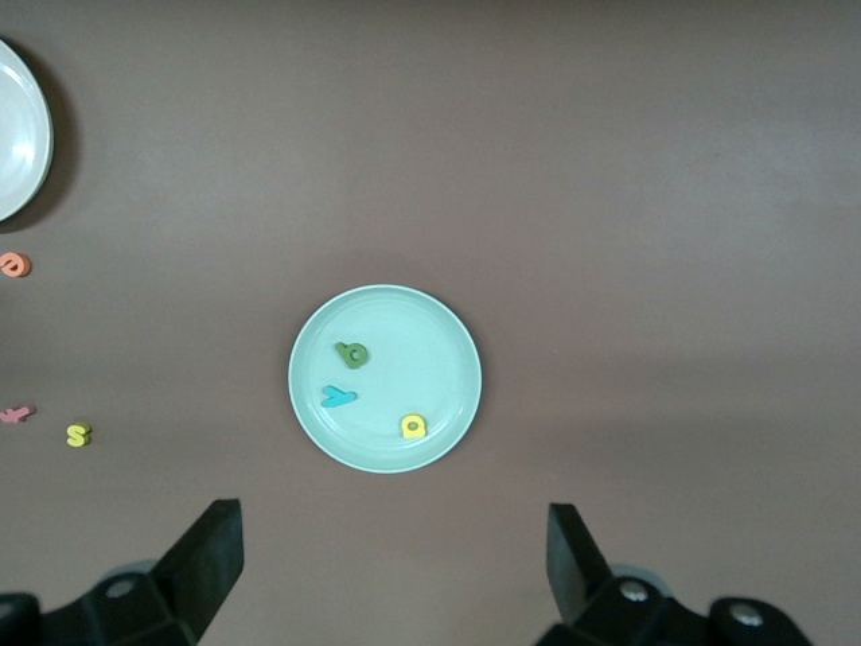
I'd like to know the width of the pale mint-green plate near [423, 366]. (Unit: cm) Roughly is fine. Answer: Something like 20 cm.
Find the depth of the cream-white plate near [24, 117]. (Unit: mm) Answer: I'd estimate 517 mm.
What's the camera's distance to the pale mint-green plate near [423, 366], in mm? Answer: Estimated at 552 mm.
